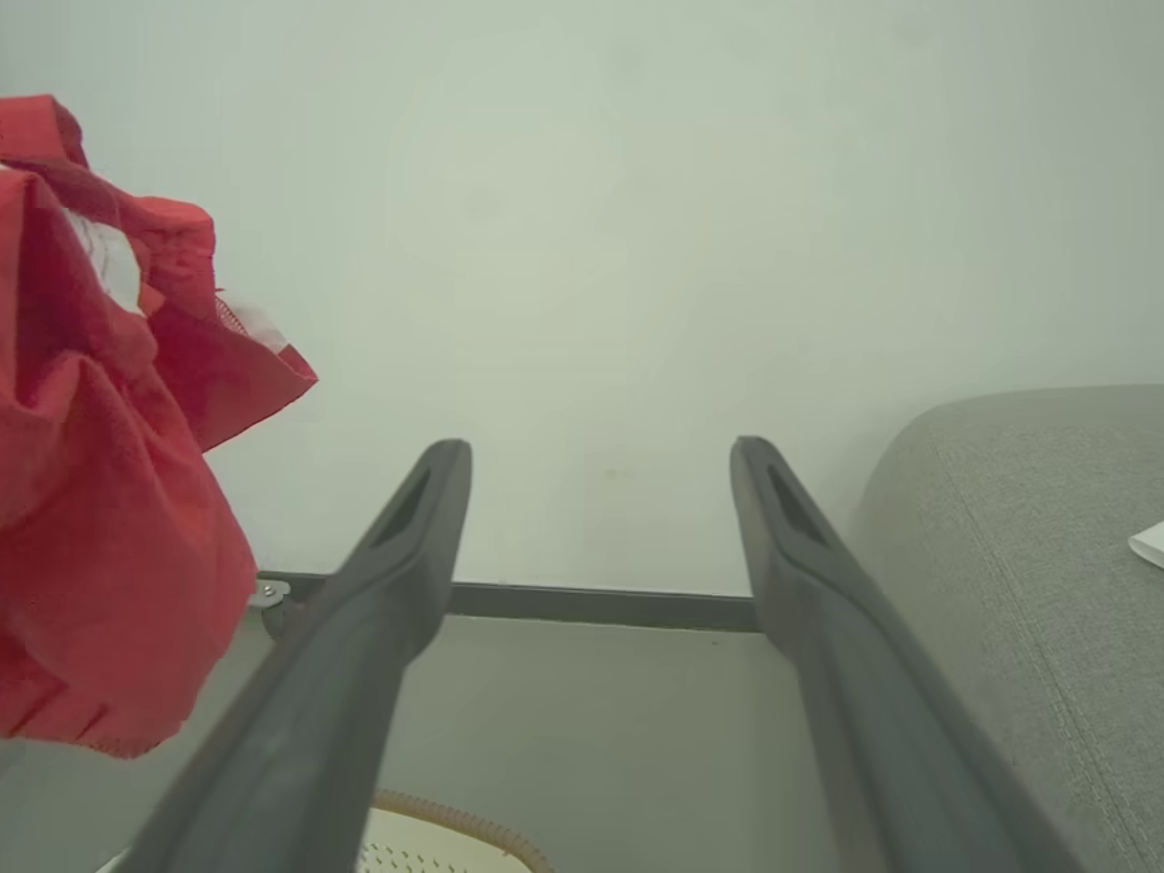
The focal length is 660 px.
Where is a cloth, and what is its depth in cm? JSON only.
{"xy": [15, 358], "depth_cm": 16.0}
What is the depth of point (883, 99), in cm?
49.9
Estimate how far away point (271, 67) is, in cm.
56.9
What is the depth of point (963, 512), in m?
0.406
